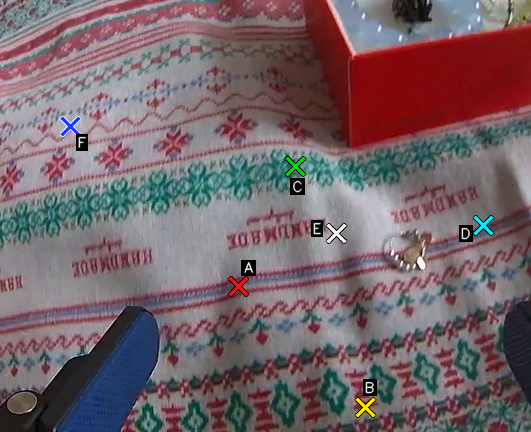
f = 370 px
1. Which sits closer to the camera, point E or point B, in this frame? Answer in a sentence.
Between point B and point E, the nearer to the camera turns out to be point B.
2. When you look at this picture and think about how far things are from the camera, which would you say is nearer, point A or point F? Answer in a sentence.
From the camera's viewpoint, the closer of point A and point F is point A.
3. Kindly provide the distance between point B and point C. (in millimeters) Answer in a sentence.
Taking depth into account, point B and point C are 100 millimeters apart.
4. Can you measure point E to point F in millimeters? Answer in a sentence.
The 3D distance between point E and point F comes to 142 millimeters.
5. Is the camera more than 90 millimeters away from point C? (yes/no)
Yes
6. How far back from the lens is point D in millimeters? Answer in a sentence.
From the viewpoint of this photo, point D is 173 millimeters away.
